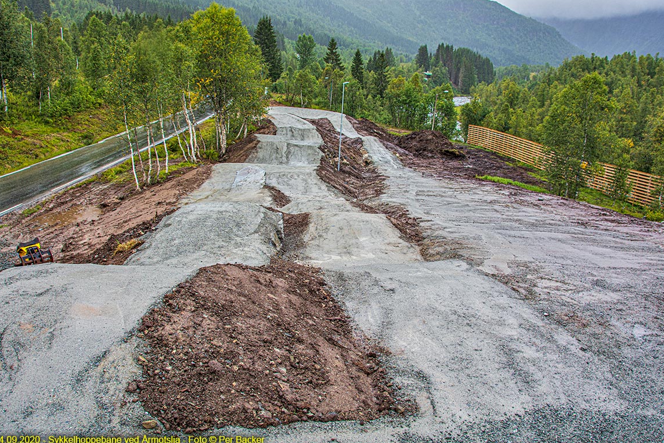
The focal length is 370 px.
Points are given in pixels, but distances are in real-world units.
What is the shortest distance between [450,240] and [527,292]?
4901 millimetres

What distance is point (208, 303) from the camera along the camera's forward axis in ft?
28.1

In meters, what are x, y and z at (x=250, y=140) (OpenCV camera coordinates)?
(-7.96, -7.91, 36.11)

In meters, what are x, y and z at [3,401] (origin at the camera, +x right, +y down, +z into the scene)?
(-4.99, 2.72, 5.64)

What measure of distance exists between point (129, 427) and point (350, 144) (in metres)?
41.1

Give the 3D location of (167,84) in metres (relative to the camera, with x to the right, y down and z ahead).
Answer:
(-10.27, -8.55, 23.03)

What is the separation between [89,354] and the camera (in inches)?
260

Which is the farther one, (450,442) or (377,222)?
(377,222)

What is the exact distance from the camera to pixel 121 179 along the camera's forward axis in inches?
1060

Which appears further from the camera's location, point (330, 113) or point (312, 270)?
point (330, 113)

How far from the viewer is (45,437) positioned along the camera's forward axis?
5149 mm

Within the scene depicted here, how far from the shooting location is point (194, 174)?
85.8 feet

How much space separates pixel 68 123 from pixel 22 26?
9082 millimetres

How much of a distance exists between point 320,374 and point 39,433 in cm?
450

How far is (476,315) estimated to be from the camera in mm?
10564

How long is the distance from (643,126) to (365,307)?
255ft

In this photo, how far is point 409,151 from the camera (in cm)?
5115

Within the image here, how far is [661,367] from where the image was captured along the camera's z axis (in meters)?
8.82

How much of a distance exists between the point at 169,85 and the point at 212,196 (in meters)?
8.08

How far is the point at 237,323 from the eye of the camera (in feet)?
26.7

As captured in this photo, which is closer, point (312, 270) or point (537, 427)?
point (537, 427)

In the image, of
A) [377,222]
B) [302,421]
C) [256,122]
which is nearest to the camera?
[302,421]

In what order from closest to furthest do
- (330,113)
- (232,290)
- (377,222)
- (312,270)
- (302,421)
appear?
(302,421), (232,290), (312,270), (377,222), (330,113)
